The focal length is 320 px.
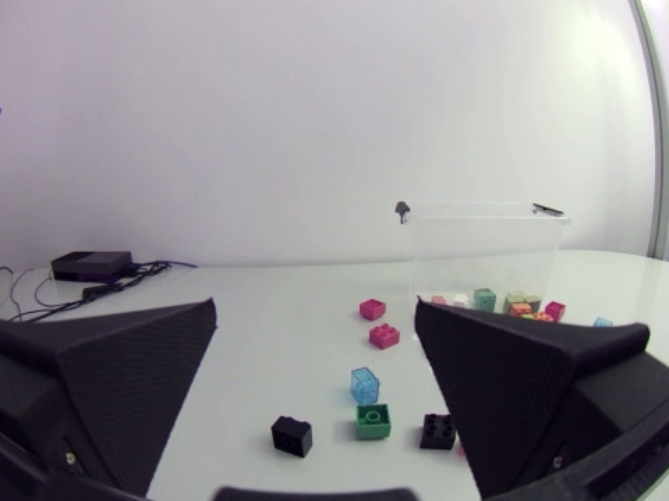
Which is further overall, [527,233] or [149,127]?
[149,127]

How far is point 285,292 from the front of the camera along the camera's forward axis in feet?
2.075

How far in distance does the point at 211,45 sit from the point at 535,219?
82.3 cm

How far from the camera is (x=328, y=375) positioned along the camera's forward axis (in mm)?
376

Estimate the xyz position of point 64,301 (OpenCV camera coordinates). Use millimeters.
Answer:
(-611, 132, 522)

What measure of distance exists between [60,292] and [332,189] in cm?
75.2

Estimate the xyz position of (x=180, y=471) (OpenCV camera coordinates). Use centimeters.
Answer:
(-13.4, 20.6, 21.1)

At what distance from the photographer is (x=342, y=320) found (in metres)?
0.516

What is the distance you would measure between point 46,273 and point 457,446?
43.46 inches

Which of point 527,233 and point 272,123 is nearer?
point 527,233

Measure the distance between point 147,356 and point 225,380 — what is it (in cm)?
34.0

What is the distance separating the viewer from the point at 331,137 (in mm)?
737

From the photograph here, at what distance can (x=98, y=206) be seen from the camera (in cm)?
73.6

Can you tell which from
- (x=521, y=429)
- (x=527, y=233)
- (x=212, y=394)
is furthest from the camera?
(x=527, y=233)

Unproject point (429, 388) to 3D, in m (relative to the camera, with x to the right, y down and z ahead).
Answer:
(0.114, 0.164, 0.337)

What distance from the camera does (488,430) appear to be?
2.44 inches

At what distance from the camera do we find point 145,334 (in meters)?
0.061

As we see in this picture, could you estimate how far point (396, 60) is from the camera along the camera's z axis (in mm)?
690

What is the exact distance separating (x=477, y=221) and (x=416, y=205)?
19.1cm

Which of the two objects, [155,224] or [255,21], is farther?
[155,224]

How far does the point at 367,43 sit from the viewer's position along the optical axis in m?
0.674

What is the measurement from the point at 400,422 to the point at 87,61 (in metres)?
1.154

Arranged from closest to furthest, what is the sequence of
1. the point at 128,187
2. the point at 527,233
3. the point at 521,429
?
1. the point at 521,429
2. the point at 527,233
3. the point at 128,187
